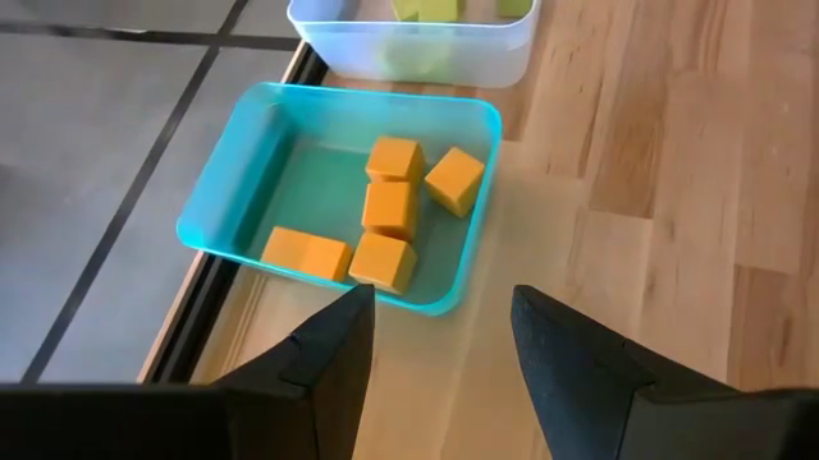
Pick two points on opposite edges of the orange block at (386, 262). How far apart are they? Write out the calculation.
Physical span ~ 3.8 cm
Opposite edges: (356, 253), (411, 271)
Span in the image = sqrt((411 - 356)**2 + (271 - 253)**2) = 58 px
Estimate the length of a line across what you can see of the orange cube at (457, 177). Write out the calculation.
Physical span ~ 3.6 cm
Opposite edges: (441, 203), (471, 158)
Span in the image = sqrt((471 - 441)**2 + (203 - 158)**2) = 54 px
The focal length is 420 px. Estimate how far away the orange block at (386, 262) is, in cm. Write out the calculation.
Depth = focal length * physical span / span in the image = 420 * 3.8 / 58 = 27.5 cm
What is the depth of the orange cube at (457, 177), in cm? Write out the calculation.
Depth = focal length * physical span / span in the image = 420 * 3.6 / 54 = 28.0 cm
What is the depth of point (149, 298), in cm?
142.9
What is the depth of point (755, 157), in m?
0.25
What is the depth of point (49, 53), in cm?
225.5
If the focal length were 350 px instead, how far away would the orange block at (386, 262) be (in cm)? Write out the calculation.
Depth = focal length * physical span / span in the image = 350 * 3.8 / 58 = 22.9 cm
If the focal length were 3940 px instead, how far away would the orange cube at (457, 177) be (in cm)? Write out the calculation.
Depth = focal length * physical span / span in the image = 3940 * 3.6 / 54 = 262.7 cm
